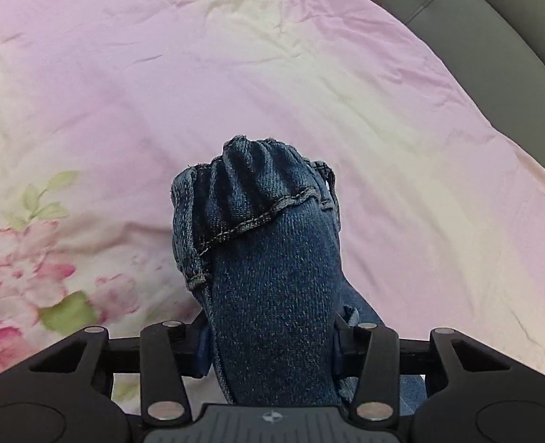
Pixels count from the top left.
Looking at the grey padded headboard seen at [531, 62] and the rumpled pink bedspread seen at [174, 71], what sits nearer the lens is the rumpled pink bedspread.
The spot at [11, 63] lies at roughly 242 mm from the camera.
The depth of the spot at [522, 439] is 43 mm.
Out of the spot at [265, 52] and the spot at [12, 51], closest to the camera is the spot at [12, 51].
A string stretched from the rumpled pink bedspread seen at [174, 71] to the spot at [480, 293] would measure 472 mm.
